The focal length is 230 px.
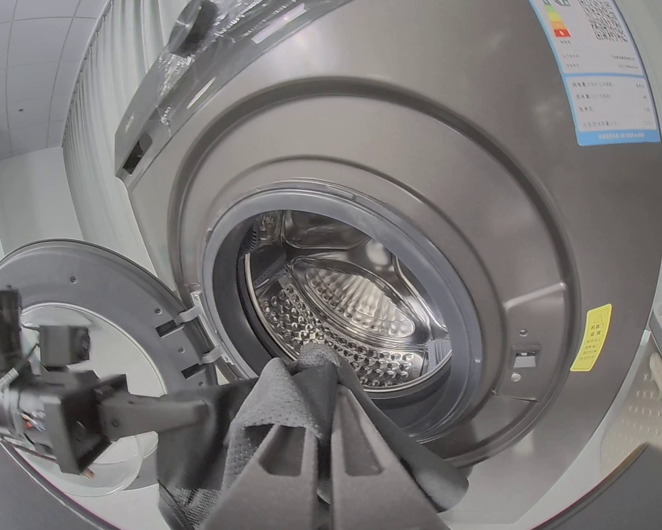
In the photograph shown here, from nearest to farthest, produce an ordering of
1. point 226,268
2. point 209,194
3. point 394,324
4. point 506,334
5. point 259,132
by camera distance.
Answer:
point 506,334, point 259,132, point 209,194, point 226,268, point 394,324

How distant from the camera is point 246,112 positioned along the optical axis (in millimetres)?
160

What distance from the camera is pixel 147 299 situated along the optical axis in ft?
0.867

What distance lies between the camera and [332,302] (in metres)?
0.593

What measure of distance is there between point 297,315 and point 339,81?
20.49 inches

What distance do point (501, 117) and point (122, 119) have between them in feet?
1.556

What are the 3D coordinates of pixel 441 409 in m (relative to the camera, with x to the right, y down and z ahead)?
(0.104, 0.135, 0.188)

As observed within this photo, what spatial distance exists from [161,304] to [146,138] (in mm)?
222

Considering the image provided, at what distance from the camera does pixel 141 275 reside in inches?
10.56

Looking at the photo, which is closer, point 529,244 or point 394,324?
point 529,244

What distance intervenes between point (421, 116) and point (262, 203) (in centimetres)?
13.4

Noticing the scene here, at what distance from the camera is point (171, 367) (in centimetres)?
28.5

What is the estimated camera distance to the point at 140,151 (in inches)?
9.47

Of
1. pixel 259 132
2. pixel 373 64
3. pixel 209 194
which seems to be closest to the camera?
pixel 373 64

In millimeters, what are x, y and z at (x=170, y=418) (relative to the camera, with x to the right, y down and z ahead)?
(-109, 107, 122)

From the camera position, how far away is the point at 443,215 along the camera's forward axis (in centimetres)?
13.6

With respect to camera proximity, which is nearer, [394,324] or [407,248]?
[407,248]

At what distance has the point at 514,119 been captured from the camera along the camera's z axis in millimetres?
89

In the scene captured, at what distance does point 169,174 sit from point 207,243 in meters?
0.097

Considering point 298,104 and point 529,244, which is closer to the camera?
point 529,244

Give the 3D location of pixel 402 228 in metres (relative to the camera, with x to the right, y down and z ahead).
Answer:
(0.046, -0.023, 0.146)

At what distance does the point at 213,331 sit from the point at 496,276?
0.357m

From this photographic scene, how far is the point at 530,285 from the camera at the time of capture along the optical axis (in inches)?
4.79
